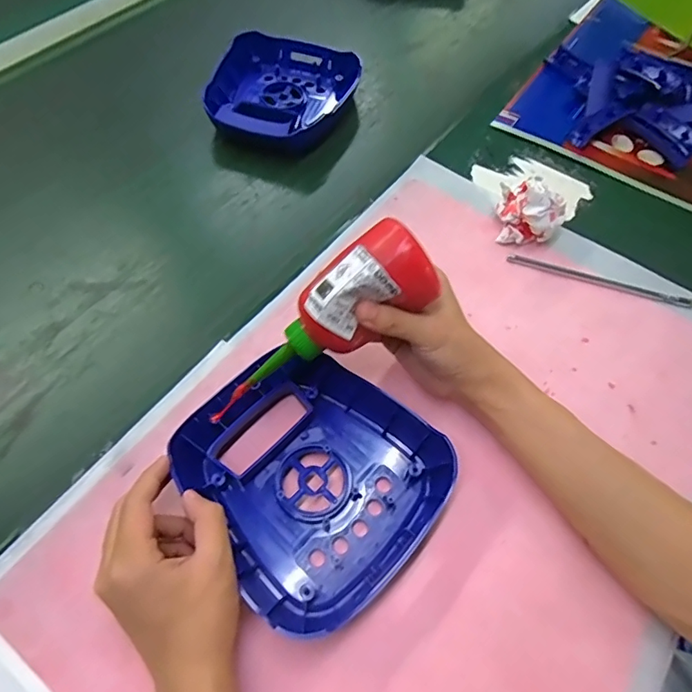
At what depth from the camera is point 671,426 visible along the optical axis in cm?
43.2

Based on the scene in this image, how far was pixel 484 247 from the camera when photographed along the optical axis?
0.528 m

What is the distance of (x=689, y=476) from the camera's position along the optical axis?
0.404 meters

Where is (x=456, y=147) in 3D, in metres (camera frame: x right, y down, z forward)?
(0.131, -0.236, 0.611)

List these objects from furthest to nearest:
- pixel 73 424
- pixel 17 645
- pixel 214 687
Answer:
pixel 73 424
pixel 17 645
pixel 214 687

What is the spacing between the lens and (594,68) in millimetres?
633

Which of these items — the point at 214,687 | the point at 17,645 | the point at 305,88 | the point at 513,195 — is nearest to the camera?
the point at 214,687

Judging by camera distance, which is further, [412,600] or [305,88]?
[305,88]

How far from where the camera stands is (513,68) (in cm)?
68.8

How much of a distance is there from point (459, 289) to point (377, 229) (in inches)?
6.58

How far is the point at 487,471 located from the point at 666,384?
0.641ft

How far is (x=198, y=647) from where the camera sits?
28.7 centimetres

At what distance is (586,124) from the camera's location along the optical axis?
24.02 inches

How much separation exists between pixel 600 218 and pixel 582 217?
0.017 meters

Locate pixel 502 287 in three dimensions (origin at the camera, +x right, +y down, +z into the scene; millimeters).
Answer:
(152, -57, 497)

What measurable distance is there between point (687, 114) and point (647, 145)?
0.060 meters

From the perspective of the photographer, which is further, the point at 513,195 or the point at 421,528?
the point at 513,195

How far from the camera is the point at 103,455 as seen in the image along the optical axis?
1.326ft

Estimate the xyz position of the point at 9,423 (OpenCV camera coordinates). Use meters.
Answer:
(-0.275, 0.064, 0.420)

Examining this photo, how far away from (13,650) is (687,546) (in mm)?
435

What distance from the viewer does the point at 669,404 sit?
445 millimetres

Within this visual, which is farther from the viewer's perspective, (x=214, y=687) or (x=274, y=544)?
(x=274, y=544)

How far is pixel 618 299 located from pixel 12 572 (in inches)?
21.74
